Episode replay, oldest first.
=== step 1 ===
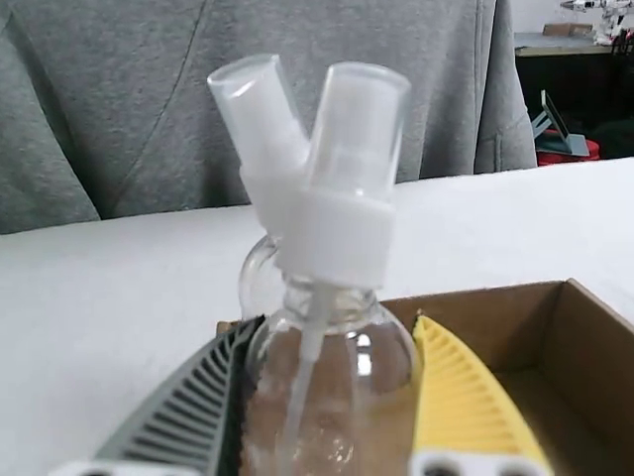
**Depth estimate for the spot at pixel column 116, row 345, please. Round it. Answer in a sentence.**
Its depth is about 25 centimetres.

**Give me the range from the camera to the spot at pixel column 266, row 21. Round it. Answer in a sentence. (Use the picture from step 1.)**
I'd estimate 35 centimetres.

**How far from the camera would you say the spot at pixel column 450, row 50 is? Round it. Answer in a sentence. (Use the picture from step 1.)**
I'd say 40 centimetres.

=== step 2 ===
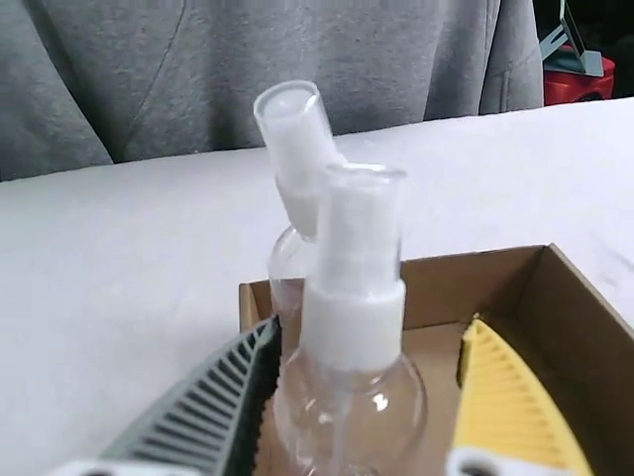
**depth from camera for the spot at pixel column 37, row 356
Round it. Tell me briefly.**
Estimated at 24 centimetres.

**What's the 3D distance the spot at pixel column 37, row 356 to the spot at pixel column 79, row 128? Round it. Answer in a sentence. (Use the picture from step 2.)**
I'd say 23 centimetres.

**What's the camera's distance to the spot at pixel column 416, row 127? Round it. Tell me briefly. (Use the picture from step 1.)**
Around 43 centimetres.

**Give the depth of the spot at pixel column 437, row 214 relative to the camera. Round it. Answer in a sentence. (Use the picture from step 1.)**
The depth is 35 centimetres.

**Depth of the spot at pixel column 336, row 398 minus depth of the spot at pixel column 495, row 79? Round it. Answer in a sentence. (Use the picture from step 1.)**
Depth difference is -32 centimetres.

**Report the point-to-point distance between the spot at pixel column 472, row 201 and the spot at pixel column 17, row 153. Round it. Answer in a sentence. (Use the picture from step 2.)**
I'd say 39 centimetres.

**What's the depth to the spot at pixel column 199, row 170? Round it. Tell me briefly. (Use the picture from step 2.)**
Around 37 centimetres.

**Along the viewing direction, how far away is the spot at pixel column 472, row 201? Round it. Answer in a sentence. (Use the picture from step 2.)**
The camera is 31 centimetres from the spot at pixel column 472, row 201.

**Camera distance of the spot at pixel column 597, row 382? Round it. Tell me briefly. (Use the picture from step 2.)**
19 centimetres from the camera.

